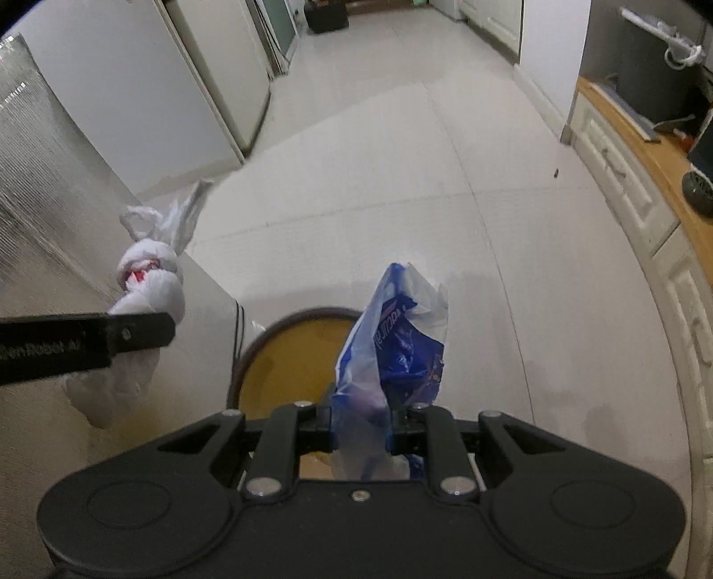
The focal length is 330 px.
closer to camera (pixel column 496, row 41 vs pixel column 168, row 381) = pixel column 168, row 381
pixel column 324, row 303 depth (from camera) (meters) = 0.727
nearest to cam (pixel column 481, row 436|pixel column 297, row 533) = pixel column 297, row 533
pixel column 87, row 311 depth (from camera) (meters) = 0.289
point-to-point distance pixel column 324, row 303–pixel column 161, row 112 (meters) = 0.791
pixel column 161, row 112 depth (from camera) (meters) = 0.740
